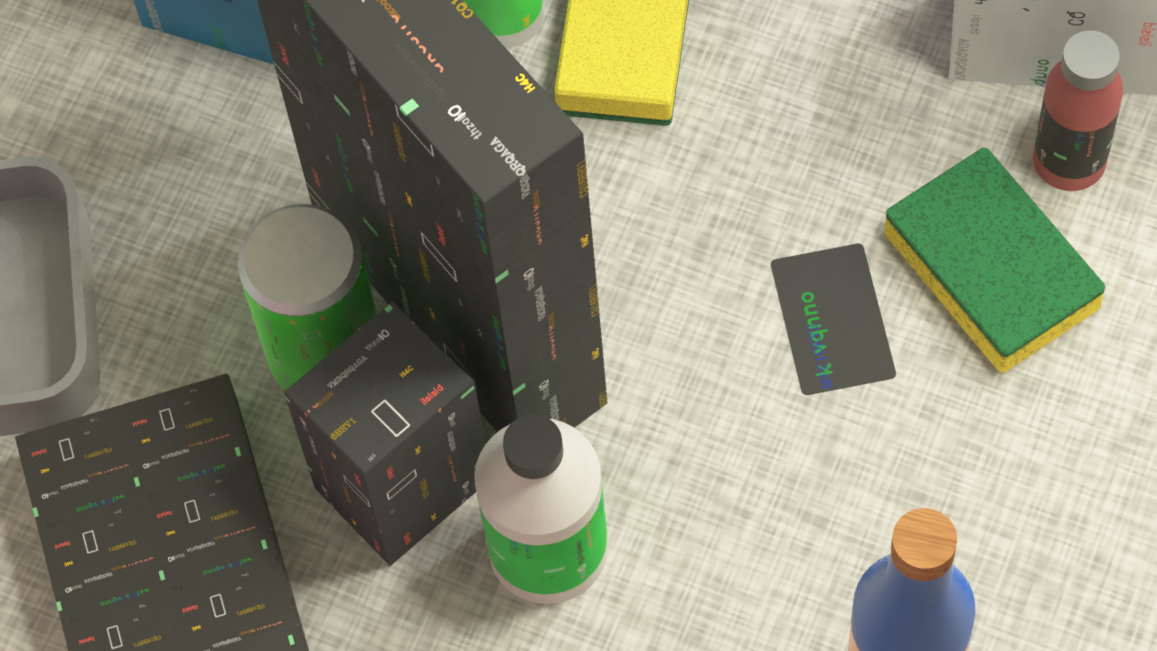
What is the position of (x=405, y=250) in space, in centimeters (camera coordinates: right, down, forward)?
(-9.1, -3.9, 162.5)

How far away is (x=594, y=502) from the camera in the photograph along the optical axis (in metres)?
1.585

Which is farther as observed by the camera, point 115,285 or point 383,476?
point 115,285

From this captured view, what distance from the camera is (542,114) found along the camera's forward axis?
1440 mm

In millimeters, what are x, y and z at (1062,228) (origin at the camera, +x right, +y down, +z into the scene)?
(275, -55, 1752)

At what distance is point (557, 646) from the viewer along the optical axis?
1.659m

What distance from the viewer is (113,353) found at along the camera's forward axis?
1745 millimetres

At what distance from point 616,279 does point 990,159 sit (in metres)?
0.222

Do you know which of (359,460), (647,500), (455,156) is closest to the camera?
(455,156)

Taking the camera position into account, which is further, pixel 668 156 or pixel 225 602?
pixel 668 156

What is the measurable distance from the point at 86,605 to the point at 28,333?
18.6cm

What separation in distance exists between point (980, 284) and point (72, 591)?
1.716 ft

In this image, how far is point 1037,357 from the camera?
1718 mm

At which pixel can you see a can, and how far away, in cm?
[304,286], 162.1 cm

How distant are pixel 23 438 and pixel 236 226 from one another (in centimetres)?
18.3

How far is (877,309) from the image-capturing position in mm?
1734

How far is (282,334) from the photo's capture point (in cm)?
164.6

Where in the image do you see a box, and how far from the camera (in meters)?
(452, 190), 1.456 meters

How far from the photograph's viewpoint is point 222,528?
1659 millimetres
